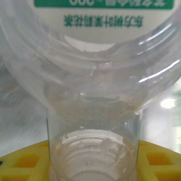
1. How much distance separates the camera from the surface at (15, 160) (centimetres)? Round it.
7 cm
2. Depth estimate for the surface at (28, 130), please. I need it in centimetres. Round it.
16 cm
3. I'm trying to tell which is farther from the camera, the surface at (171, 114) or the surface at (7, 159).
The surface at (171, 114)
